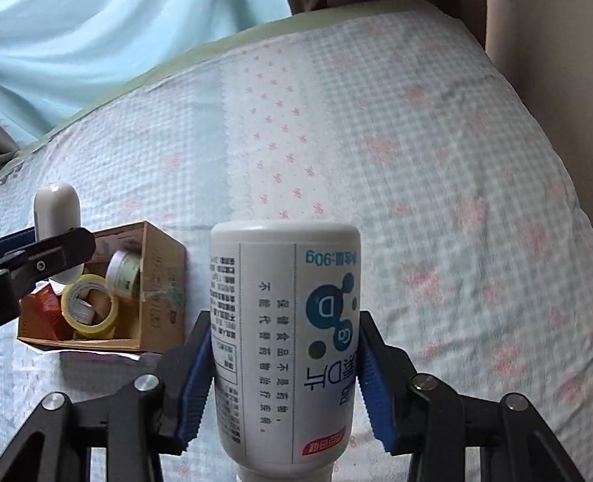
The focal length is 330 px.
Estimate the distance between the camera and the white bottle located at (286, 353).
About 8.0cm
what depth is the surface at (3, 207) at
About 67.7cm
depth check: the surface at (329, 210) vs the surface at (325, 279), which is farther
The surface at (329, 210)
what depth is the surface at (470, 413) at
About 6.7cm
Length of the straight line joining the surface at (470, 413) and the white bottle located at (286, 353)?
About 5.3cm
